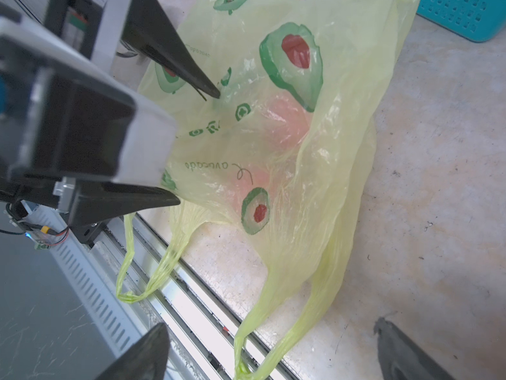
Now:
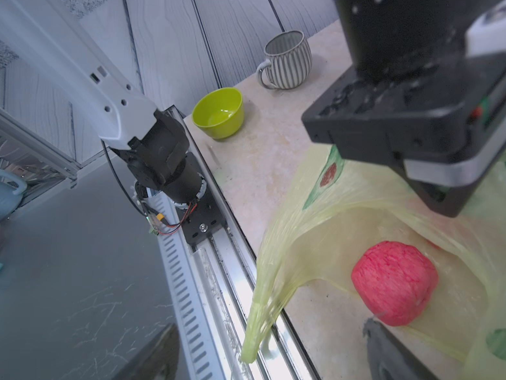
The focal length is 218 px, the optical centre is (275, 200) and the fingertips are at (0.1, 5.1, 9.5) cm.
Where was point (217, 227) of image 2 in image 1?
[109, 216]
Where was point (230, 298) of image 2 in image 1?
[137, 275]
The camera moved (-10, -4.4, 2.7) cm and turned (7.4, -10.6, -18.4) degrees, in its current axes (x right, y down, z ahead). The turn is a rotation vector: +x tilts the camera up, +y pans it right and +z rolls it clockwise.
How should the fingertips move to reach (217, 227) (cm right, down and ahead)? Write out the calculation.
In image 1: (109, 216)
Lens distortion: small
Corrected for the turn = (109, 216) rotated by (-7.4, 10.6, 18.4) degrees = (163, 199)
Shift in x = 163 - 217 = -54 px
Pixels from centre = 163 - 275 = -112 px
Depth = (focal length * move right - pixels from centre * move ahead) / shift = (218 * (-10) - (-112) * 2.7) / (-54) = (-2180 - (-302.4)) / (-54) = -1877.6 / (-54) = 34.8 cm
Right of the camera: about -9.2 cm
Down from the camera: about 4.0 cm
Offset = (right, down, depth) - fingertips = (-9.2, 4.0, 34.8) - (0.1, 5.1, 9.5) = (-9.3, -1.1, 25.3) cm
Between the fingers? no
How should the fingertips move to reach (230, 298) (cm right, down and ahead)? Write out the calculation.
In image 1: (137, 275)
Lens distortion: small
Corrected for the turn = (137, 275) rotated by (-7.4, 10.6, 18.4) degrees = (164, 259)
Shift in x = 164 - 230 = -66 px
Pixels from centre = 164 - 275 = -111 px
Depth = (focal length * move right - pixels from centre * move ahead) / shift = (218 * (-10) - (-111) * 2.7) / (-66) = (-2180 - (-299.7)) / (-66) = -1880.3 / (-66) = 28.5 cm
Right of the camera: about -5.8 cm
Down from the camera: about 12.0 cm
Offset = (right, down, depth) - fingertips = (-5.8, 12.0, 28.5) - (0.1, 5.1, 9.5) = (-5.9, 6.9, 19.0) cm
Between the fingers? no
